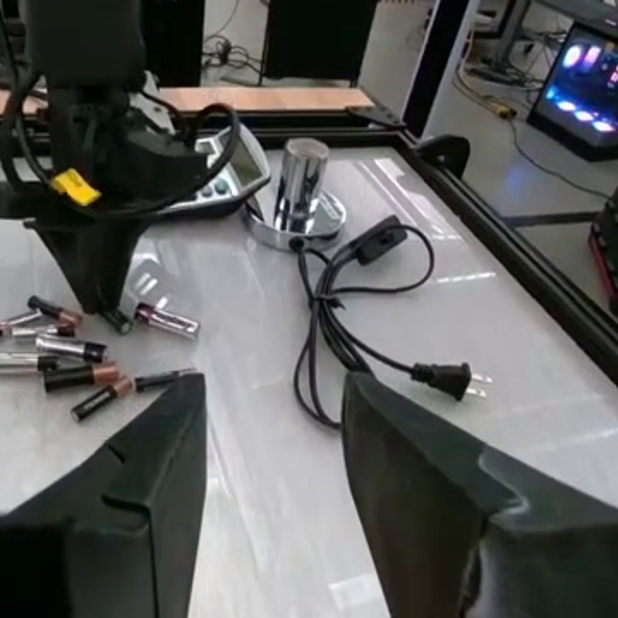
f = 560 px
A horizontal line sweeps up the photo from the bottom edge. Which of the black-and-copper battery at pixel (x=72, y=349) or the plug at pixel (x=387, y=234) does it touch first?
the black-and-copper battery

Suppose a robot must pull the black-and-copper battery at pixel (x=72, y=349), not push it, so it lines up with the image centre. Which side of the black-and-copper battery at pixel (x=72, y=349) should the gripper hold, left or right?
right

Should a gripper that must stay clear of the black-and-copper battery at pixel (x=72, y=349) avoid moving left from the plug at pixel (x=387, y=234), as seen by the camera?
yes

